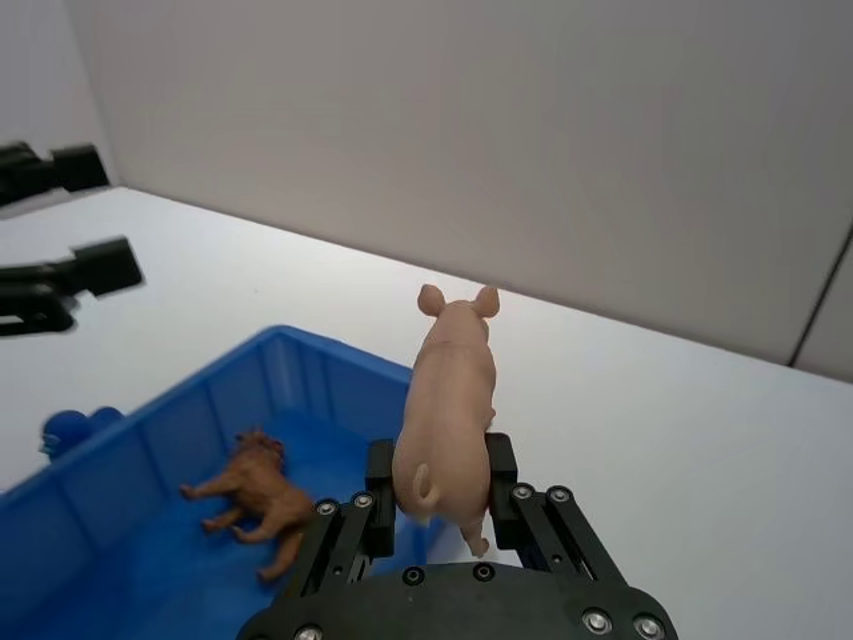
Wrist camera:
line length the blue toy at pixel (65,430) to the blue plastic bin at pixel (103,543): 8.1 cm.
